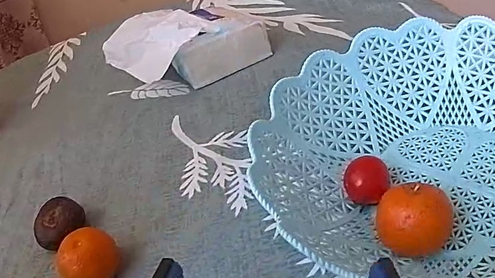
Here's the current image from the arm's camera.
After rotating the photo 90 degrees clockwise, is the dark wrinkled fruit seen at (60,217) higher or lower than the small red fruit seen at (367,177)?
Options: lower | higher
higher
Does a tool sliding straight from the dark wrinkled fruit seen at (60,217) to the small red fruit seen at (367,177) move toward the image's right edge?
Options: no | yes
yes
